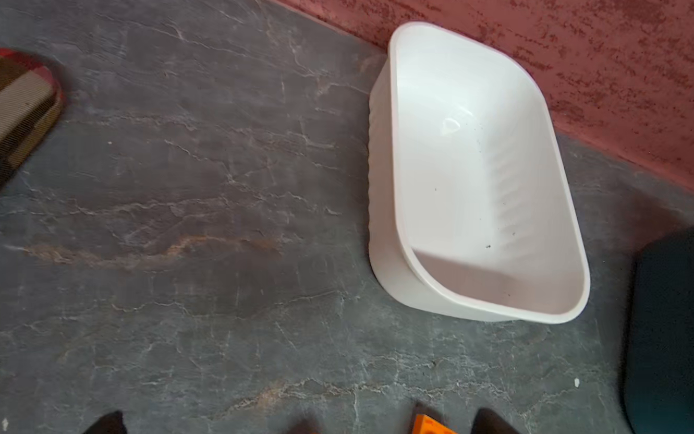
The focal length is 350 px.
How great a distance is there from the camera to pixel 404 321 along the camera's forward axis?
11.26 inches

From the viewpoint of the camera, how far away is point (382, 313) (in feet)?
0.921

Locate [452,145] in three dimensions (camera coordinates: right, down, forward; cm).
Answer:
(10.5, -6.8, 38.6)

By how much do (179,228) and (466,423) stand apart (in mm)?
252

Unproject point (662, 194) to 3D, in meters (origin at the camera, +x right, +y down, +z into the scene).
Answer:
(0.396, -0.025, 0.514)

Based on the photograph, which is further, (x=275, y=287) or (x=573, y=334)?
(x=573, y=334)

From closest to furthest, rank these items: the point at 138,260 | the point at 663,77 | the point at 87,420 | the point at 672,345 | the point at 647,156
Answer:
the point at 87,420
the point at 138,260
the point at 672,345
the point at 663,77
the point at 647,156

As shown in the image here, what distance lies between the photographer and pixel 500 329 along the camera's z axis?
1.053ft

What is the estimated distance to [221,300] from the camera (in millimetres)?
232

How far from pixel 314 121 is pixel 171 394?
238mm

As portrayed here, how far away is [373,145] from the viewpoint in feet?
1.043

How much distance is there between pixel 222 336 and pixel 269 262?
6.0cm

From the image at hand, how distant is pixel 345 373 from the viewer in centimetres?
25.0

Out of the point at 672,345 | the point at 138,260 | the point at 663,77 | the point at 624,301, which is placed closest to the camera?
the point at 138,260

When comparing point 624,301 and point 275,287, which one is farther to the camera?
point 624,301

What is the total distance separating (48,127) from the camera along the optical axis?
8.59 inches

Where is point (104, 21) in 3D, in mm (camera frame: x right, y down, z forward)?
(-208, -156, 280)

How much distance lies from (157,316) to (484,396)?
251 millimetres

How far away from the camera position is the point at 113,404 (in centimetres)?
18.4

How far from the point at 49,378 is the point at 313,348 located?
16.0cm

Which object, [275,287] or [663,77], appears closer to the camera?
[275,287]

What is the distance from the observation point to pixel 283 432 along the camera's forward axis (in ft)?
0.712

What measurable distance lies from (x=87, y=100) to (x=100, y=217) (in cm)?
9.3
